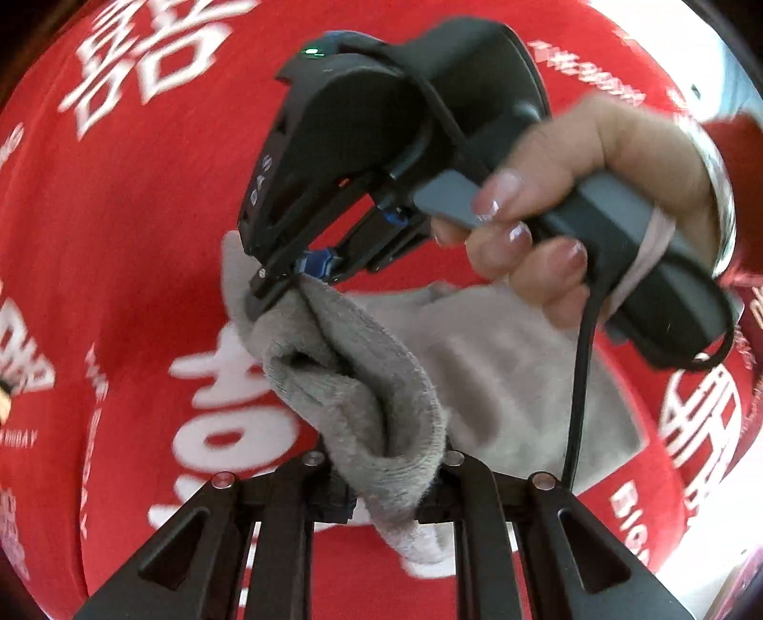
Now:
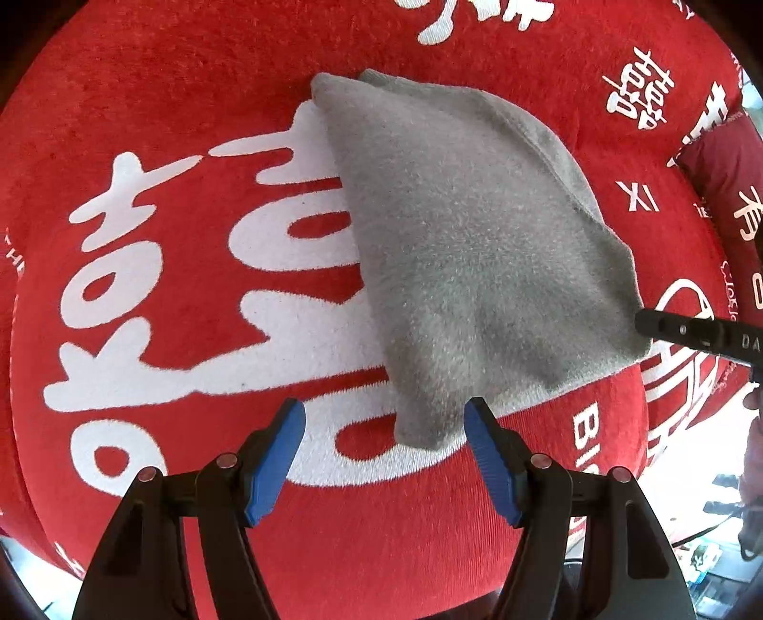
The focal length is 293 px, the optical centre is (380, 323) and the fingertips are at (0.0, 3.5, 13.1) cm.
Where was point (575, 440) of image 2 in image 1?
[616, 511]
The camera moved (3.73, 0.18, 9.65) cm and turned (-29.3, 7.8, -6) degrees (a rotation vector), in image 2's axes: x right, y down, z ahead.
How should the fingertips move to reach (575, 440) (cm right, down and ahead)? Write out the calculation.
Match in image 1: (616, 511)
Lens distortion: too large to triangulate
Depth by eye: about 18.4 cm
Right of the camera: about 15.7 cm
Down from the camera: about 9.5 cm
From the fingertips = (right, down, depth) - fingertips = (15.7, 9.5, 18.4) - (0.0, 3.5, 13.1) = (15.7, 6.0, 5.3) cm
Would closing now pinch that exact spot? no
